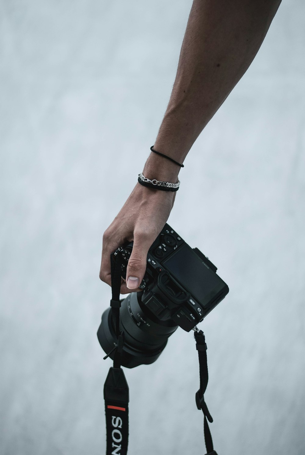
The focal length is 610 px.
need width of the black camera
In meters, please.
0.145
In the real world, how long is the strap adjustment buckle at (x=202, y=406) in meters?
0.045
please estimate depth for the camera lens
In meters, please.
0.873
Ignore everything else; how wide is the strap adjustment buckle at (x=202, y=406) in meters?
0.013
